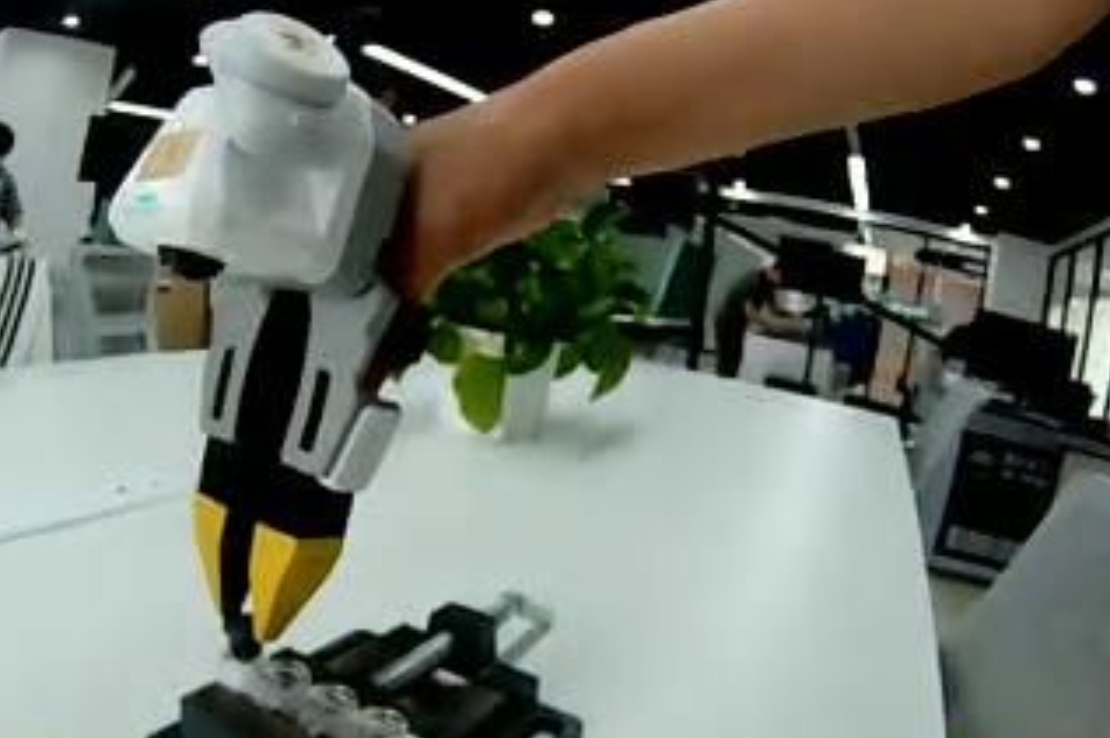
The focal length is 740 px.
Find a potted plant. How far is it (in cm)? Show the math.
Location: (558, 316)
Opposite edges: (452, 371), (640, 277)
Size in pixels = sqrt((640 - 452)^2 + (371 - 277)^2) = 210 px
True size: about 25.3 cm
Depth = focal length * true size / size in pixels = 740 * 25.3 / 210 = 89.2 cm
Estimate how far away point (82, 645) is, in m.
0.334
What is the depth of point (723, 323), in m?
4.111
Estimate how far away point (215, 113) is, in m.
0.176
